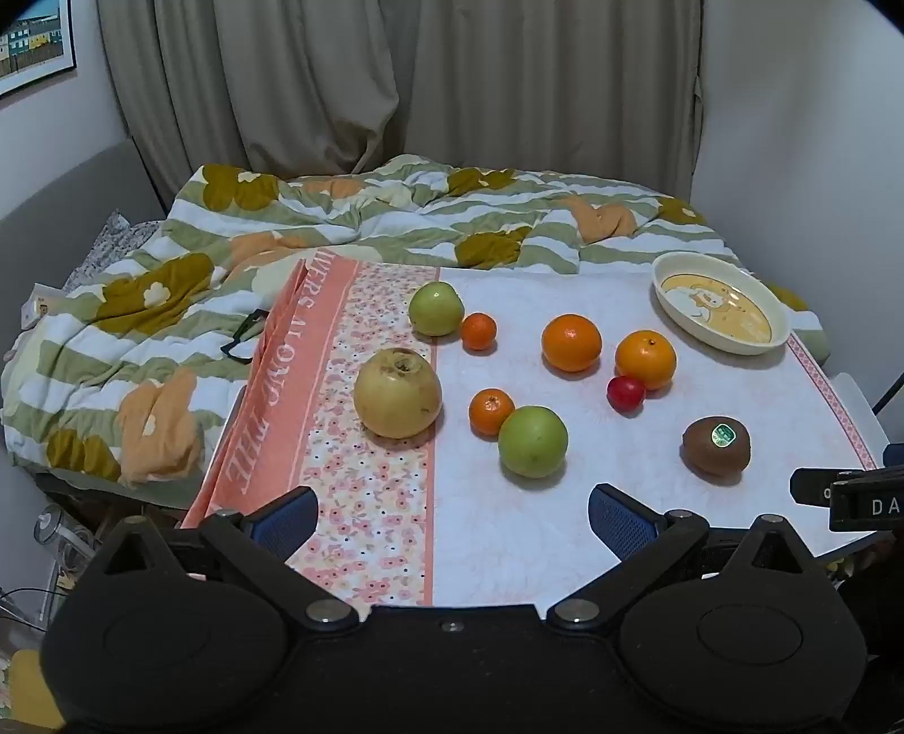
3.1 cm: is the round green apple at pixel (535, 434) wider than that? Yep
Is the plate at pixel (717, 301) nearer the camera than the round green apple at pixel (535, 434), or is it the reverse? round green apple
